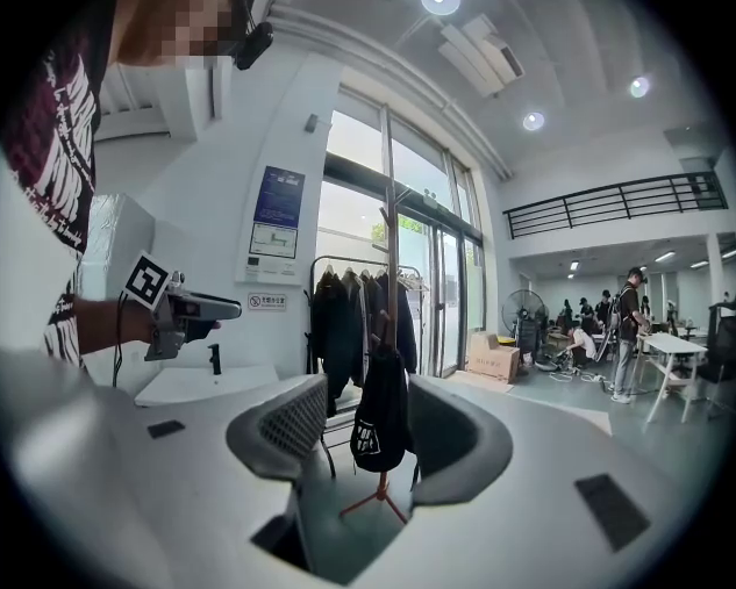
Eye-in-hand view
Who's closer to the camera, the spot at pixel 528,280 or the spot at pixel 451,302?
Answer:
spot at pixel 451,302
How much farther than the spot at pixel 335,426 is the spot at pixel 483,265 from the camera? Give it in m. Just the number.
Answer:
1.94
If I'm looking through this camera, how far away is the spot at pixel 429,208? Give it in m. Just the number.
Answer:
2.31
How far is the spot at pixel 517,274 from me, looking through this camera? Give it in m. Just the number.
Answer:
3.87
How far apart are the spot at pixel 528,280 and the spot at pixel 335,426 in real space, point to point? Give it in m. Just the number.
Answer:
5.31
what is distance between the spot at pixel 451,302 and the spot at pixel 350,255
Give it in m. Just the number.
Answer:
1.83
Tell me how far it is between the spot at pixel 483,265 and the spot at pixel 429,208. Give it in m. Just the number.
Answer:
1.96
